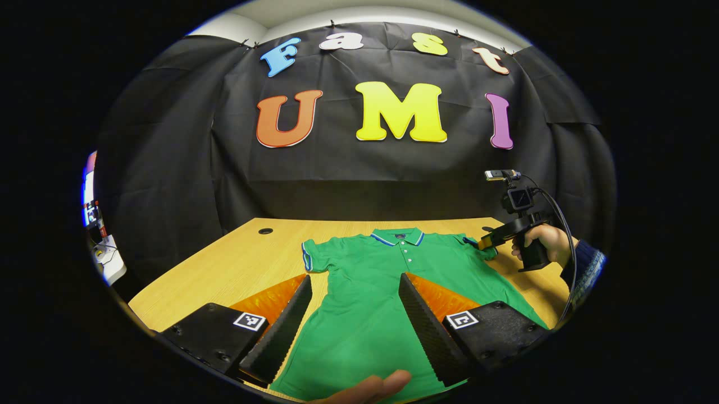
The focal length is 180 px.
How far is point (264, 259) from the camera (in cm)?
37.7
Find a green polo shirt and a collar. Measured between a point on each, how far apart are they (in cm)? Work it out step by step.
Green polo shirt: at (358, 341), depth ~ 17.3 cm
Collar: at (383, 236), depth ~ 52.1 cm
Difference across the image ~ 12.7 cm
Depth difference = 52.1 - 17.3 = 34.8 cm
Total distance = sqrt(difference across the image**2 + depth difference**2) = sqrt(12.7**2 + 34.8**2) = 37.0 cm
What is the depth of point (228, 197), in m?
0.686
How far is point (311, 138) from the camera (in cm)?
61.7
